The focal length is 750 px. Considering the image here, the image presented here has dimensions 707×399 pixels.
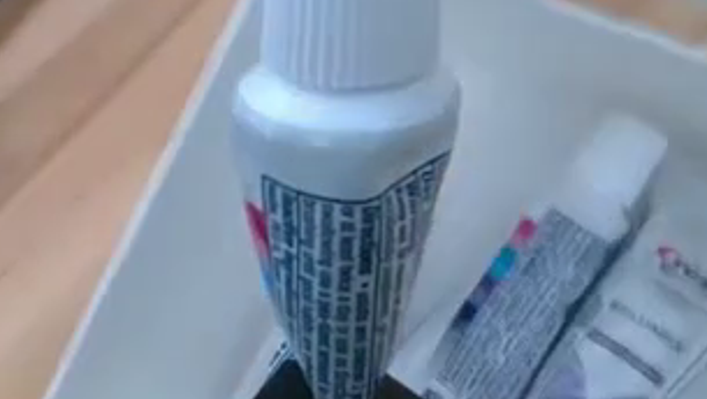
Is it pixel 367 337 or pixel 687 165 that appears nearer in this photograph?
pixel 367 337

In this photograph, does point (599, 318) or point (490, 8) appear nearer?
point (599, 318)

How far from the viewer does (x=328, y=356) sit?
0.086m

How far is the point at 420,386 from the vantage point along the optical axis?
0.189 metres

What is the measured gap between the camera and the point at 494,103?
0.209 m

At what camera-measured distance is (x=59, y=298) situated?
9.58 inches

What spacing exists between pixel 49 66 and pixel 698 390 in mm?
226

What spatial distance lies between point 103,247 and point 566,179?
14.6 cm

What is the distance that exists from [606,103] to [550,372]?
7.1 cm

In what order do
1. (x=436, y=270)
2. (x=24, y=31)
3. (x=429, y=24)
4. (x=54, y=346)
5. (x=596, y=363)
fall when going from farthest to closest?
1. (x=24, y=31)
2. (x=54, y=346)
3. (x=436, y=270)
4. (x=596, y=363)
5. (x=429, y=24)

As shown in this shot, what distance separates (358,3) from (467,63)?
144 millimetres

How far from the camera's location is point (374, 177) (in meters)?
0.075

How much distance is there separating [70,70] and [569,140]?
16.7cm

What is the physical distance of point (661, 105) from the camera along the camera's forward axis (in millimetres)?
201

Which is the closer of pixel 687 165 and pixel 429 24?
pixel 429 24

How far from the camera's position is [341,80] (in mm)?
74

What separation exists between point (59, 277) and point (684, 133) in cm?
19.2

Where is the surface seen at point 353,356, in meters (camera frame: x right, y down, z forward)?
(0.000, 0.018, 0.086)

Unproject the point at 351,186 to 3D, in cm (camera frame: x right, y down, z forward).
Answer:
(0.0, -0.1, 7.5)

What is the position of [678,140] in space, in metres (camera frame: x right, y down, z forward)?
(0.079, -0.014, 0.197)

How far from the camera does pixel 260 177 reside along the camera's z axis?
7.8cm

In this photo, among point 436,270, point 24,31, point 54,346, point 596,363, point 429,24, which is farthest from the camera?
point 24,31

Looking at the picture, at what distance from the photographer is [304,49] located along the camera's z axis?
0.074 meters
